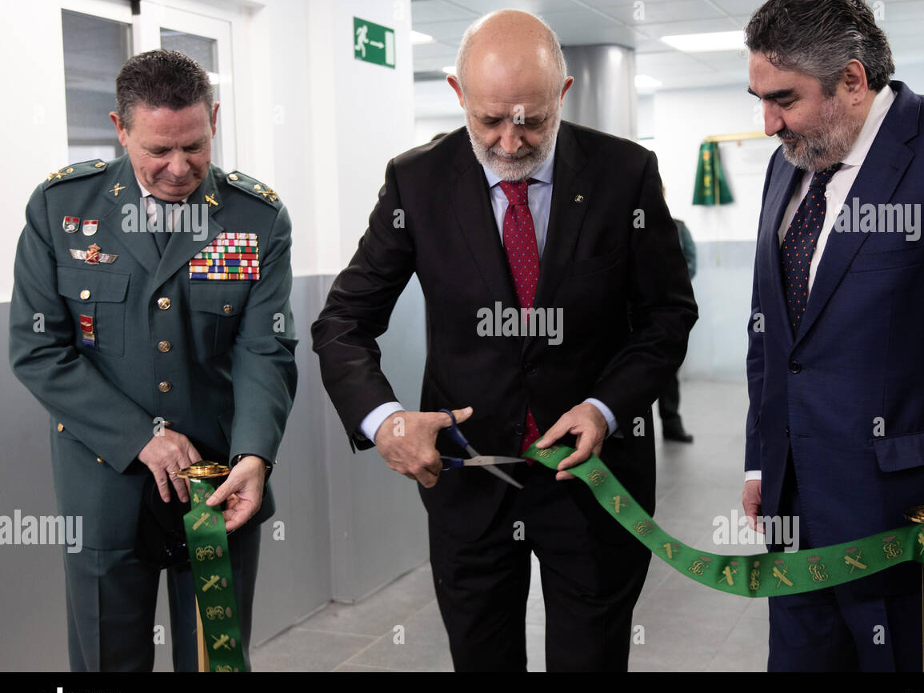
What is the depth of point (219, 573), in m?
1.88
